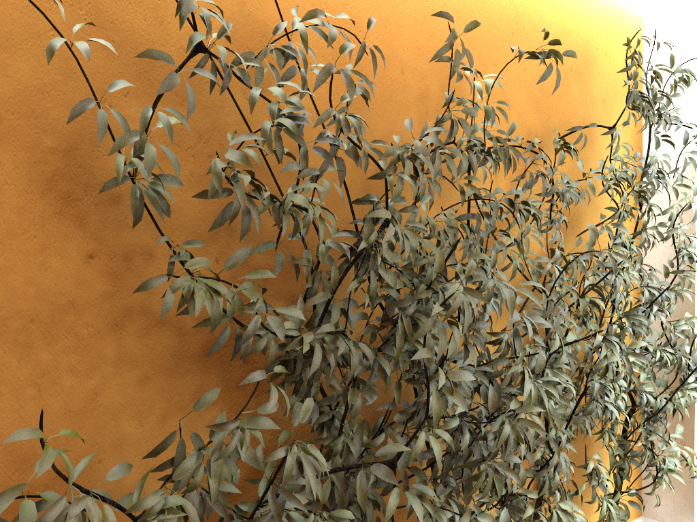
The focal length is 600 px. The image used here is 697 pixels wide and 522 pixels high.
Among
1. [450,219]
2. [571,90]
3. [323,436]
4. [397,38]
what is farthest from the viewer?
[571,90]

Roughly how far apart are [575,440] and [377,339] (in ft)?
4.26

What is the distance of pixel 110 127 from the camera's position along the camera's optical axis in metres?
1.42

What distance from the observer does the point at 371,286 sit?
1.52 meters

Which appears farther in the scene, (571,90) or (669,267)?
(669,267)

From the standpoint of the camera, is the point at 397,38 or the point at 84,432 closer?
the point at 84,432

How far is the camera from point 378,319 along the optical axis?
169 centimetres

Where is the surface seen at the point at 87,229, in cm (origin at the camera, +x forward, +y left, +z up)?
(139, 60, 7)

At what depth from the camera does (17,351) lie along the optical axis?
130cm

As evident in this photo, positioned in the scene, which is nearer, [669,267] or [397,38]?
[397,38]

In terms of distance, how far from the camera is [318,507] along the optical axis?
1805mm

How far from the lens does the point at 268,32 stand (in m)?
1.68

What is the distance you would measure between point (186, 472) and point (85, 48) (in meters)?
0.82

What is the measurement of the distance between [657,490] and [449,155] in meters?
2.35

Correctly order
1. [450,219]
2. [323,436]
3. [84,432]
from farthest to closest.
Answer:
[450,219], [323,436], [84,432]

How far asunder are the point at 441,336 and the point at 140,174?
0.76m

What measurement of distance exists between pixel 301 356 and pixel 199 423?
0.40 meters

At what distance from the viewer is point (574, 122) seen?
2648mm

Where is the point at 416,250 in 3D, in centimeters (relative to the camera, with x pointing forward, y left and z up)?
(168, -19, 3)

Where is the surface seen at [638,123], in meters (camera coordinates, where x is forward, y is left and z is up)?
(3.01, -1.45, 0.69)

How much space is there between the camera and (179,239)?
1523 millimetres

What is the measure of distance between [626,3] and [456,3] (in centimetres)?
126

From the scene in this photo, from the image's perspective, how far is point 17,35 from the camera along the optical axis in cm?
129
